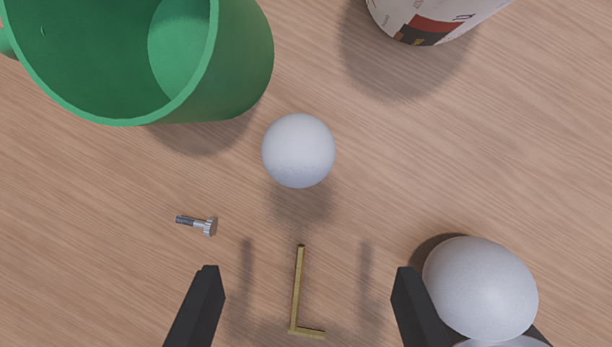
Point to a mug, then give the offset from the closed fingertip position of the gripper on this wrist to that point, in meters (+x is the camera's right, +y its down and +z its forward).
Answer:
(143, 57), offset (-0.106, -0.123, 0.052)

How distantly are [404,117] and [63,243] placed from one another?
0.951 feet

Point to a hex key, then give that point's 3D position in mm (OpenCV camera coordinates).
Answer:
[296,300], at (-7, 96, 199)

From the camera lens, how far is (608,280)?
173mm

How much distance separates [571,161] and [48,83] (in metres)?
0.273

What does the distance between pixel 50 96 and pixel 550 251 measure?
28.5 cm

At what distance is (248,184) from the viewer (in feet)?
0.619

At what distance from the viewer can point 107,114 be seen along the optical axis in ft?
0.361

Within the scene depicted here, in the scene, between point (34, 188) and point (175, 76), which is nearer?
point (175, 76)

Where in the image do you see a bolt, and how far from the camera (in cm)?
(207, 225), 18.5 cm

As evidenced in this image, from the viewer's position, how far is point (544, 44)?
14.8 centimetres

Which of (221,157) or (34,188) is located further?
(34,188)

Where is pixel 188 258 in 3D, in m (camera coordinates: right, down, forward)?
(-0.094, 0.068, 0.209)

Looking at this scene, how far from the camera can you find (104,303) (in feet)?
0.754

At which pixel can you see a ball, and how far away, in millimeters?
(481, 288), 131 millimeters

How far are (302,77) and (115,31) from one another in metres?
0.108

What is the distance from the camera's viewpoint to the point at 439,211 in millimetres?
176

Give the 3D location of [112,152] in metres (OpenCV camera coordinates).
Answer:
(-0.145, -0.015, 0.196)

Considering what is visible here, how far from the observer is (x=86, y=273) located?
22.5 cm

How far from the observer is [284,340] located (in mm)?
215
